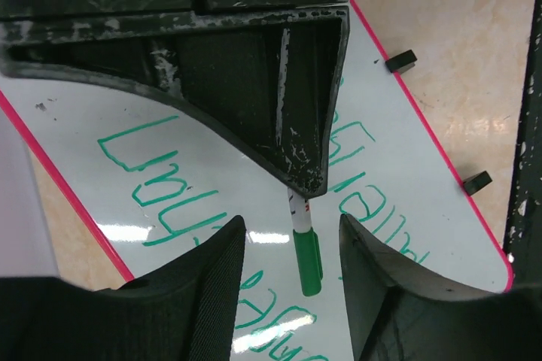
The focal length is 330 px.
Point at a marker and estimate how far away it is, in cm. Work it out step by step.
Pixel: (306, 237)
Opposite edges: (294, 243), (318, 239)
Apparent size = sqrt((318 - 294)^2 + (243 - 239)^2) = 24 px
True size ≈ 1.3 cm
Depth = focal length * true size / apparent size = 330 * 1.3 / 24 = 17.9 cm
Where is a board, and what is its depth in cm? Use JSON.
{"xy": [156, 180], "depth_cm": 23.8}
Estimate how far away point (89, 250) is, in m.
0.56
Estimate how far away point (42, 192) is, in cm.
55.6
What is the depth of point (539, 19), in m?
0.30
